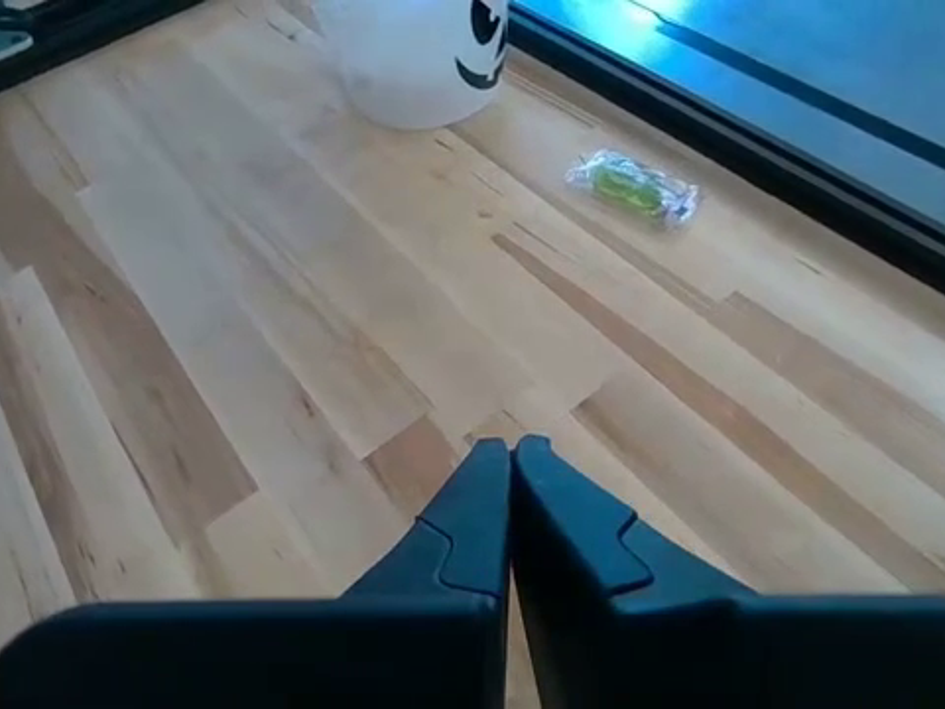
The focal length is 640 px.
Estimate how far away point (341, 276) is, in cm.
36.4
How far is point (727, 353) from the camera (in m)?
0.310
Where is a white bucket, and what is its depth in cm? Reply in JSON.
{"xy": [416, 48], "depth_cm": 38.2}
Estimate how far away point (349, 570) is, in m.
0.269
